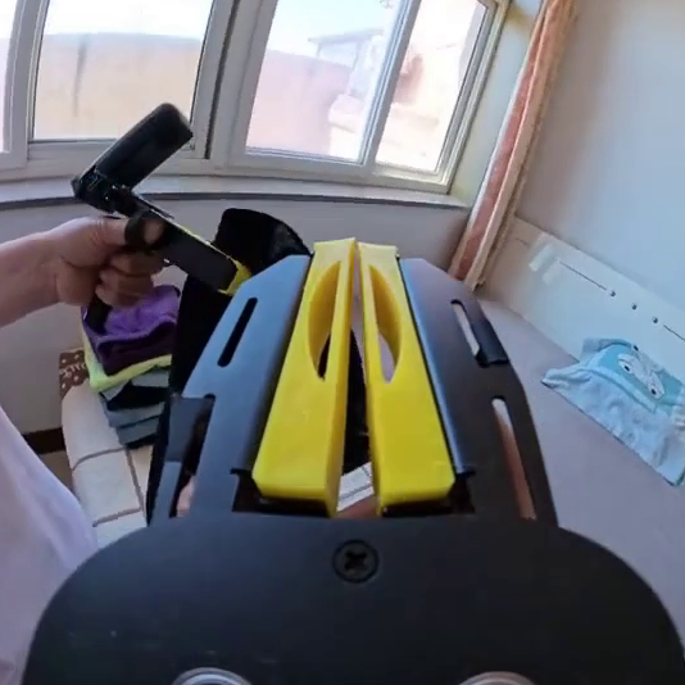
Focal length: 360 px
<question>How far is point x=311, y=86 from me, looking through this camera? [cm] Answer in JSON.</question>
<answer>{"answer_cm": 124.0}</answer>
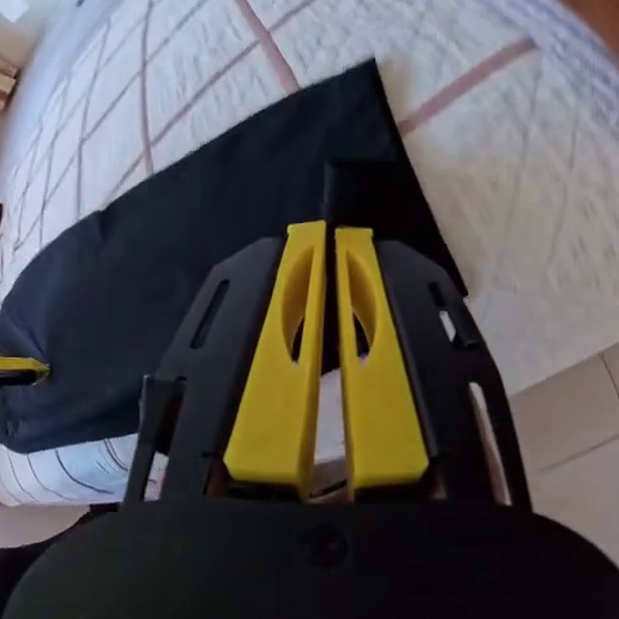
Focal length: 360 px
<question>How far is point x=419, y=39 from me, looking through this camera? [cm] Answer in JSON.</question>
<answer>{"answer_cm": 19.3}</answer>
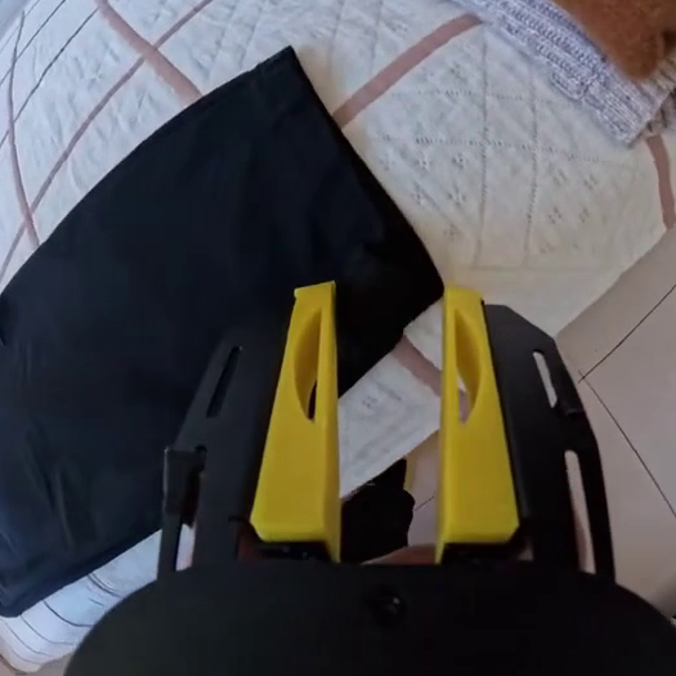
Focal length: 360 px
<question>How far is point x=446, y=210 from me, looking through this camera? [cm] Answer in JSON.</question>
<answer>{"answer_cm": 16.0}</answer>
